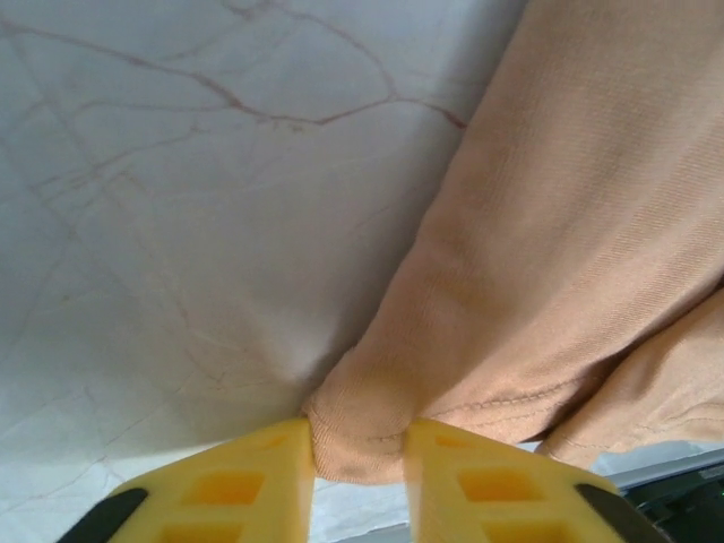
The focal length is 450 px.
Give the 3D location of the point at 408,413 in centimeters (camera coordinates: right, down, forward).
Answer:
(1.0, 2.7, 8.6)

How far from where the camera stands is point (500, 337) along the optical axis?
0.264ft

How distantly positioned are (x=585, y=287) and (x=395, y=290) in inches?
1.53

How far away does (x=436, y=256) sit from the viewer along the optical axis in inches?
2.76

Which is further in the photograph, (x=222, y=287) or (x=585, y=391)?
(x=585, y=391)

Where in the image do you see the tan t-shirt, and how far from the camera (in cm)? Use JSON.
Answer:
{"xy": [567, 225], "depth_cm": 6.8}

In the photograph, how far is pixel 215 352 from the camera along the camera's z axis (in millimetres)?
74

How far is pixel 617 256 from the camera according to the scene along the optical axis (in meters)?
0.082

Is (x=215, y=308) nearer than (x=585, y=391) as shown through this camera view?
Yes

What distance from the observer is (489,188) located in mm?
62

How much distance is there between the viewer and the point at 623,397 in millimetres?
123

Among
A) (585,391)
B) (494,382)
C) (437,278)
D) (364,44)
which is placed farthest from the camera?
(585,391)

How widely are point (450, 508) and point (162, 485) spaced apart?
4.1 centimetres

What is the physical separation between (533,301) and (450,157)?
31 millimetres

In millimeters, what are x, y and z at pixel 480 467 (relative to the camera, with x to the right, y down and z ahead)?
(20, 31, 70)

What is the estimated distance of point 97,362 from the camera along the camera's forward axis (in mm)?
67

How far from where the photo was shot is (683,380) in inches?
5.05

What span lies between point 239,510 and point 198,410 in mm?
29
